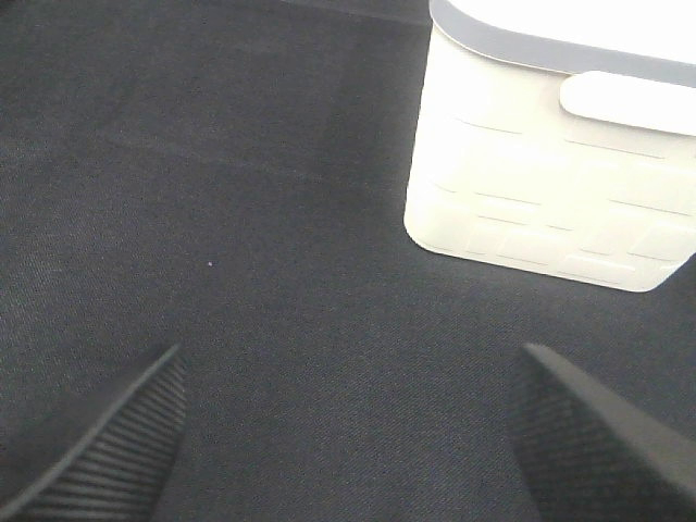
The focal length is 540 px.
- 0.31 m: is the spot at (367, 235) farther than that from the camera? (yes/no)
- Yes.
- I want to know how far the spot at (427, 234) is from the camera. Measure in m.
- About 0.433 m from the camera.
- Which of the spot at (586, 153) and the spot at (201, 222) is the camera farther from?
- The spot at (201, 222), by depth.
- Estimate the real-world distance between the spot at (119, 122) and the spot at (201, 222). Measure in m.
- The distance is about 0.154 m.
